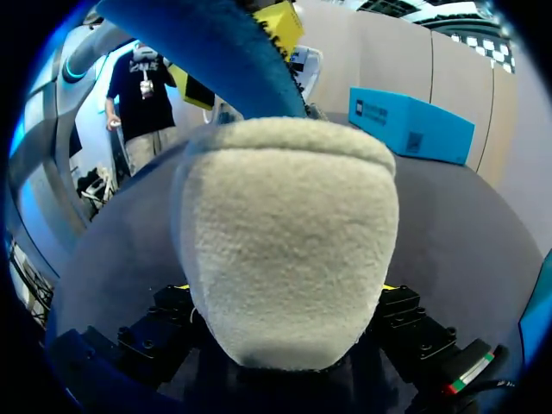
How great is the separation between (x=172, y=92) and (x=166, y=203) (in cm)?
194.5

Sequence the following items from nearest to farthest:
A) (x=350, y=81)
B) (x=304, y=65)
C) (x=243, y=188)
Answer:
1. (x=243, y=188)
2. (x=304, y=65)
3. (x=350, y=81)

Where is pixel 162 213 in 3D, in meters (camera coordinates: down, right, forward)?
(0.002, -0.171, 0.205)

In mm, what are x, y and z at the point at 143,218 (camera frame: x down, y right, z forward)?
(9, -205, 198)

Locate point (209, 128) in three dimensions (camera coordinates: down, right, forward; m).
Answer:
(-0.325, -0.306, 0.602)

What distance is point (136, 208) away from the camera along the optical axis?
218 mm

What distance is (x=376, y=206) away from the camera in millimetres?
45

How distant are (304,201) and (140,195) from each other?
13.45 inches

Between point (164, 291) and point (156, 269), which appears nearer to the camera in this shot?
point (164, 291)

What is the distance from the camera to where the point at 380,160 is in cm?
4.4

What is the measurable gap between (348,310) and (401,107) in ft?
1.385

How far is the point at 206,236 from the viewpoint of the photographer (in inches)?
1.77

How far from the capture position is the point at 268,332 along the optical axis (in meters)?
0.050

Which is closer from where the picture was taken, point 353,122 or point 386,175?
point 386,175

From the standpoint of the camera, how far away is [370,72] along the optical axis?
124.6 cm

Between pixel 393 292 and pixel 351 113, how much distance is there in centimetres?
66.5

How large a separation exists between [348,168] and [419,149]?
43.3 cm

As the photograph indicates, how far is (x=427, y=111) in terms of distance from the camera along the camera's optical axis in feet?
0.874

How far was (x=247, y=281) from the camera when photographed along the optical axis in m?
0.046

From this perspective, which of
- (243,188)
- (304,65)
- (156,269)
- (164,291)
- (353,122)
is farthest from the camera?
(353,122)

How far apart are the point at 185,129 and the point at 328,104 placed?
1.539 m

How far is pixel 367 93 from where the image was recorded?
41.9cm
